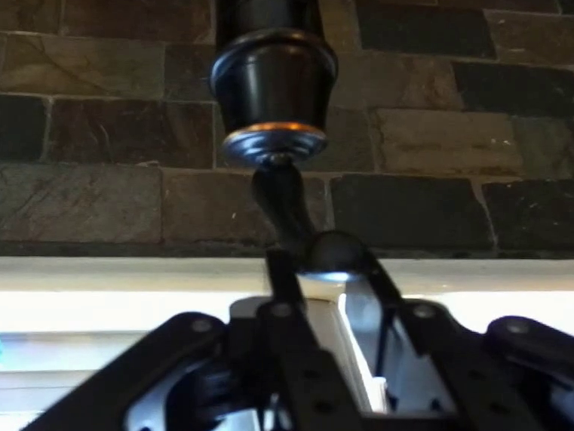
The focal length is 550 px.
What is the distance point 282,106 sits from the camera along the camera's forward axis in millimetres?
224

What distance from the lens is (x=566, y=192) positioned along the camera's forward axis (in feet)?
1.238

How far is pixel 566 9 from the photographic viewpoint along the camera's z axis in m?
0.455

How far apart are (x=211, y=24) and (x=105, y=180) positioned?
13.9cm

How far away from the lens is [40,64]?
0.334 metres

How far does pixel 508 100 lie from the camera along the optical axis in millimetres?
401

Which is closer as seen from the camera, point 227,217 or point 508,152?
point 227,217

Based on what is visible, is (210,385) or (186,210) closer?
(210,385)

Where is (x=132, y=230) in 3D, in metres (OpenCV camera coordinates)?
(-0.088, 0.009, 0.306)

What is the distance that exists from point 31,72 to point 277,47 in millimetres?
185

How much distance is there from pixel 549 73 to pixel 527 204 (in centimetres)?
11.4

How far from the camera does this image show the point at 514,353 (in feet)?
0.397

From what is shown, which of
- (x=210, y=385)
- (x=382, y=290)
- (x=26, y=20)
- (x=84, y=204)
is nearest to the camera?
(x=210, y=385)

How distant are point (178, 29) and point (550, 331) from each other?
0.316 metres

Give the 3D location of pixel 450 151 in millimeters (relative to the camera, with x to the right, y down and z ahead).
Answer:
(103, -41, 371)

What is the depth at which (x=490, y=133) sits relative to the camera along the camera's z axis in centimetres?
38.5

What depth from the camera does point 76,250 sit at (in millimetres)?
294
